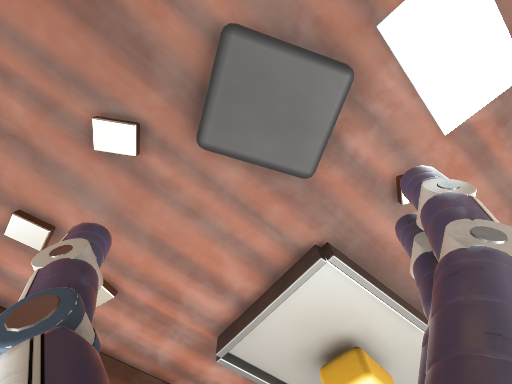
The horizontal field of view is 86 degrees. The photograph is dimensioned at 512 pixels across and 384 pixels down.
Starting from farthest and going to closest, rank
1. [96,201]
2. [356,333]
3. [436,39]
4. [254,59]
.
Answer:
[356,333], [96,201], [436,39], [254,59]

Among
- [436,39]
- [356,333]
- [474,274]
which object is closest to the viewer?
[474,274]

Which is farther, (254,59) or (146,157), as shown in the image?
(146,157)

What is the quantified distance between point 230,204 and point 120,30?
17.4cm

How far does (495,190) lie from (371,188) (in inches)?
5.13

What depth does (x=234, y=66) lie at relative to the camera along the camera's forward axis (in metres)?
0.207

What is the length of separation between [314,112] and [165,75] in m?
0.129

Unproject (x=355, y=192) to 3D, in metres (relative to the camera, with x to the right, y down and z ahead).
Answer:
(0.101, 0.001, 0.281)

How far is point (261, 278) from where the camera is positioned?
320 millimetres

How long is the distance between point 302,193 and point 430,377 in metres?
0.238

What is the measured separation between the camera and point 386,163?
0.887 ft

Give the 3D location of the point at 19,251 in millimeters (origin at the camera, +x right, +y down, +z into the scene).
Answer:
(-253, 64, 295)

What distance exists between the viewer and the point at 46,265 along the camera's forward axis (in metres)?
0.094

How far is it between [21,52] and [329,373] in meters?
0.438

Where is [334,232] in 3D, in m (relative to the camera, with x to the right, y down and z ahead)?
(0.085, 0.044, 0.299)

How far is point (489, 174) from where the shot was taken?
0.278 metres

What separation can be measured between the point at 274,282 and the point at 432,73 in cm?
25.9

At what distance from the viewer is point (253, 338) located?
1.097 ft

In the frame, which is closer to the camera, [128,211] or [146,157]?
[146,157]

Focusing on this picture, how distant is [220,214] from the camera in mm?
286

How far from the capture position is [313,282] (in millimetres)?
304

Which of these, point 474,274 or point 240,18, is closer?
point 474,274

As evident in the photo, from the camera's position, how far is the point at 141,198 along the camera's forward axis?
27.6 cm
